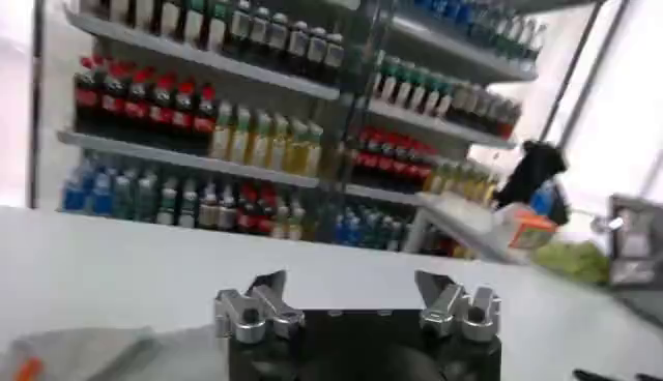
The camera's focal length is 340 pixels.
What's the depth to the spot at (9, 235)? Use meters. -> 0.420m
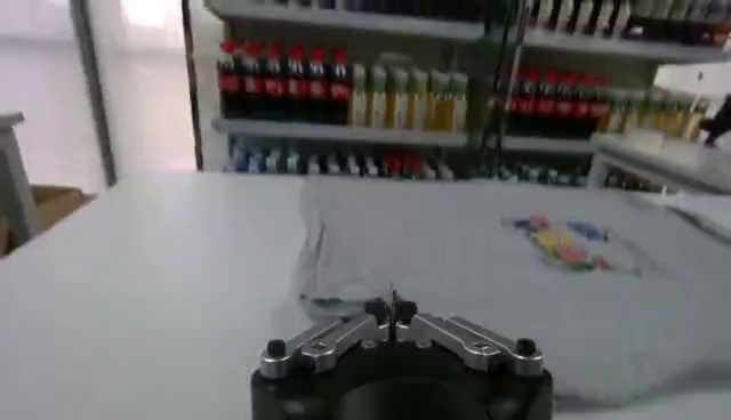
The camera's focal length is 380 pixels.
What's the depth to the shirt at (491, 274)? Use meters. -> 0.378m
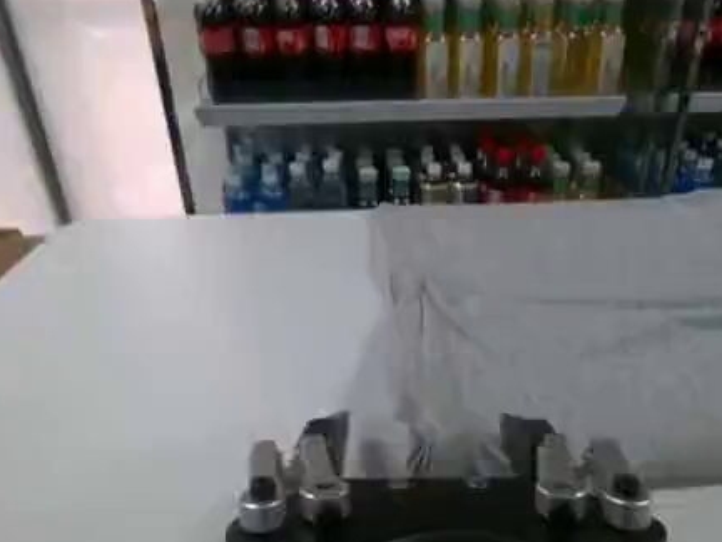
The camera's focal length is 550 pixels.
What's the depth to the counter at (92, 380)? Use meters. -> 0.283m
